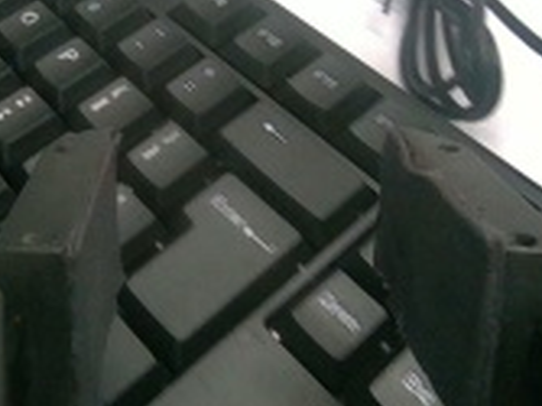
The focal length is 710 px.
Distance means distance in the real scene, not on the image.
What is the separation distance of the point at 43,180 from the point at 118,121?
0.247 feet

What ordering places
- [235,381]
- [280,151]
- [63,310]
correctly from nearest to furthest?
[63,310] < [235,381] < [280,151]

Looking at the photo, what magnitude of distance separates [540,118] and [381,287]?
0.271 ft

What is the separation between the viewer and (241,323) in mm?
140

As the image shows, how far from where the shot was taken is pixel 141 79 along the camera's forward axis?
0.168 m

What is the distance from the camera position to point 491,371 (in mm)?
79

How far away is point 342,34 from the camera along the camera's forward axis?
209 millimetres

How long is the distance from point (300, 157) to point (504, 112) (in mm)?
70

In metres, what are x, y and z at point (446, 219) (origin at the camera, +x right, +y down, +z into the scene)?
(0.020, 0.002, 0.084)

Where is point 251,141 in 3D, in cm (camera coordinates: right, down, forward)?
(-0.5, -1.4, 15.7)

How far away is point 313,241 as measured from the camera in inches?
5.84

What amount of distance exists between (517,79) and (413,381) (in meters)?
0.105

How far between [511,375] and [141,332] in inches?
3.07

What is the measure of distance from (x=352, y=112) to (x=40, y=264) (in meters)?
0.107

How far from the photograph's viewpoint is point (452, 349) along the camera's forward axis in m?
0.085

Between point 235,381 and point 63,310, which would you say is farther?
point 235,381

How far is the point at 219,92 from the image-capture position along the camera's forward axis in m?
0.164

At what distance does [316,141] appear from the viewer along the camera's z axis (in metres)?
0.159

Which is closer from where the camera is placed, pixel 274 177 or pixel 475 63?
pixel 274 177

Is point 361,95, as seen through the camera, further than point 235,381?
Yes

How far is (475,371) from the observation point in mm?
80

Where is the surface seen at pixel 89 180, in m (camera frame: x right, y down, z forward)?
(-0.023, -0.003, 0.086)

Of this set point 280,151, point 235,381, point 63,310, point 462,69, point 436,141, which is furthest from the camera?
point 462,69
